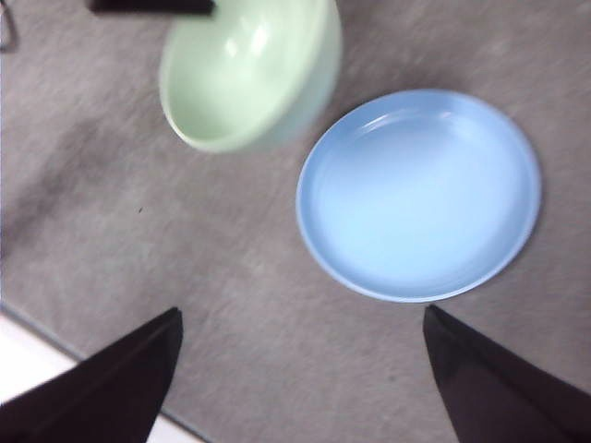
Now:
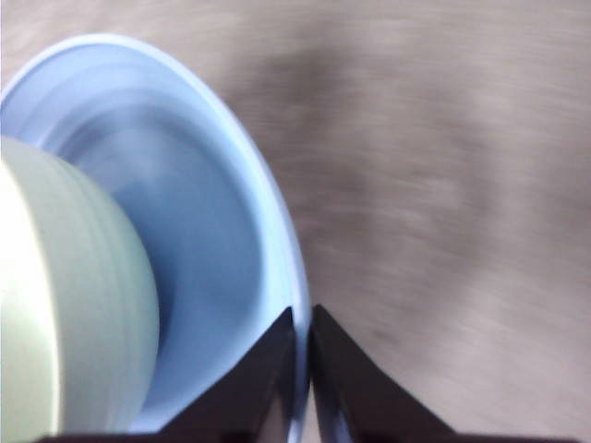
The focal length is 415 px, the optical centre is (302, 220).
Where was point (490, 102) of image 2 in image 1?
[504, 112]
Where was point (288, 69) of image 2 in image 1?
[396, 68]
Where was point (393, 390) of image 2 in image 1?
on the gripper
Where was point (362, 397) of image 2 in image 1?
on the gripper
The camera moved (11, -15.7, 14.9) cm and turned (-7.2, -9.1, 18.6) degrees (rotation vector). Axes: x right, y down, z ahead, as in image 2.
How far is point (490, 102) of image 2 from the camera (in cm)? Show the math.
Same point in image 1: (504, 112)
Lens distortion: small
Without the rotation = (504, 112) rotated by (7.2, 9.1, -18.6) degrees = (543, -39)
Parallax in y = -39 − 102 = -141 px
Pixels from centre = -39 − 220 = -259 px
Depth = (focal length × move down − pixels from centre × move ahead) ÷ parallax = (415 × (-15.7) − (-259) × 14.9) ÷ (-141) = (-6515.5 − (-3859.1)) ÷ (-141) = -2656.4 ÷ (-141) = 18.8 cm
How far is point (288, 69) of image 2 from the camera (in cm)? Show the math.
Same point in image 1: (396, 68)
Lens distortion: small
Without the rotation = (396, 68) rotated by (7.2, 9.1, -18.6) degrees = (406, -38)
Parallax in x = 406 − 288 = 118 px
Pixels from centre = 406 − 302 = 104 px
Depth = (focal length × move right − pixels from centre × move ahead) ÷ parallax = (415 × 11 − 104 × 14.9) ÷ 118 = (4565 − 1549.6) ÷ 118 = 3015.4 ÷ 118 = 25.6 cm
